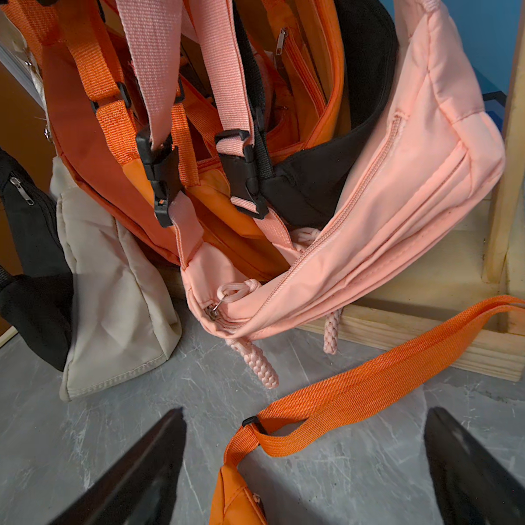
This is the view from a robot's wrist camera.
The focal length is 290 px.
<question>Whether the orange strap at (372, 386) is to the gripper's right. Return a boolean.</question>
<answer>True</answer>
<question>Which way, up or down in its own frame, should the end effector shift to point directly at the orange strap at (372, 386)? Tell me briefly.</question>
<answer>The gripper should go down.</answer>
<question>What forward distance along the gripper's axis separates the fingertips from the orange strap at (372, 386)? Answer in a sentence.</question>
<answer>Measured along the approach axis, the fingertips are short of the orange strap at (372, 386) by 5 in.</answer>
